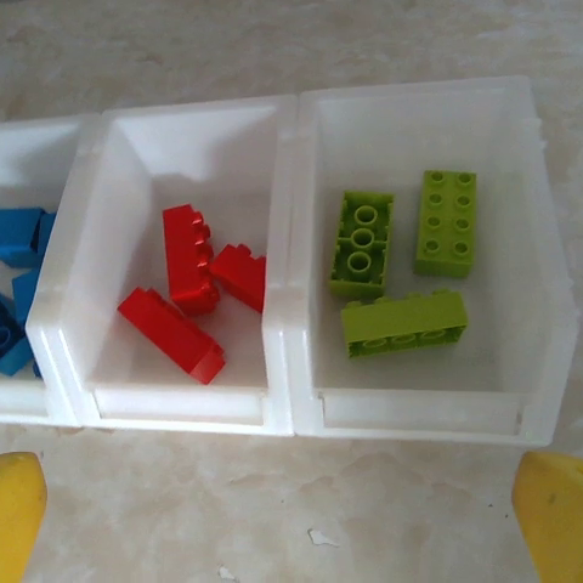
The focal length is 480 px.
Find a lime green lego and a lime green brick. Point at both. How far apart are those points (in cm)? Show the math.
Lime green lego: at (448, 205), depth: about 28.6 cm
Lime green brick: at (358, 270), depth: about 27.6 cm
Difference in the image plane: about 6.8 cm
Depth difference = 28.6 - 27.6 = 1.0 cm
Distance = sqrt(difference in the image plane^2 + depth difference^2) = sqrt(6.8^2 + 1.0^2) = 6.9 cm
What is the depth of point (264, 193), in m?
0.336
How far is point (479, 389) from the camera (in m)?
0.261
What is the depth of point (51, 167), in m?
0.325
